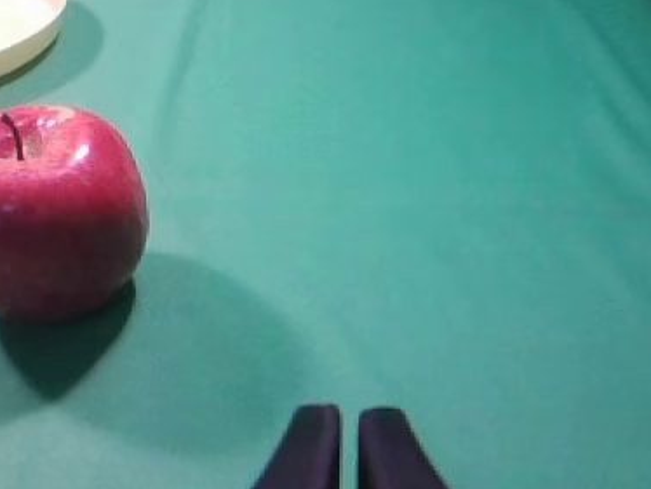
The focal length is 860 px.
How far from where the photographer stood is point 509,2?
0.589 m

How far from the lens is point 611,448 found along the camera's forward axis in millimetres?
291

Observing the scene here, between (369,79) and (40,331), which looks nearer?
(40,331)

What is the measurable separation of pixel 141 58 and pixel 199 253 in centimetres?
19.2

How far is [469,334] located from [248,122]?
0.187 m

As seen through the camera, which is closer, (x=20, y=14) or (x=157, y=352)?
(x=157, y=352)

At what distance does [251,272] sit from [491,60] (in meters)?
0.242

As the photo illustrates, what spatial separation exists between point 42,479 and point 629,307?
228 millimetres

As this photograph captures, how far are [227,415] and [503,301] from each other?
122 mm

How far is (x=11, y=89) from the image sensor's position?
481 mm

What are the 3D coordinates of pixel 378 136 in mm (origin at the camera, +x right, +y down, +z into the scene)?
(28, -57, 447)

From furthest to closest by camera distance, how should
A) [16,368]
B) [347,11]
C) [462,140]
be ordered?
[347,11] → [462,140] → [16,368]

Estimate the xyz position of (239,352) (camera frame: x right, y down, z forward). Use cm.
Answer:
(-3.2, 4.0, 32.3)

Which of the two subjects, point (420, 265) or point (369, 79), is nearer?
point (420, 265)

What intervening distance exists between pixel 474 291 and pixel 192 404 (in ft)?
0.405

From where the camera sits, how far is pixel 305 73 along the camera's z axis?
0.502 m

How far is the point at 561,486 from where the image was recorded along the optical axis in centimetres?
27.8

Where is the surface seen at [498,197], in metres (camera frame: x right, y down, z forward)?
(0.082, -0.022, 0.405)

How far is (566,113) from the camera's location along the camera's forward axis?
0.468m

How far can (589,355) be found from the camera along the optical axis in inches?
12.76

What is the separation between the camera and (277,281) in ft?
1.169

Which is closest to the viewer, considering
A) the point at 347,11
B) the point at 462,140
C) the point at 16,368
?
the point at 16,368

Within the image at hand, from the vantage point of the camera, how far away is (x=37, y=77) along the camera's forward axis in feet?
1.621
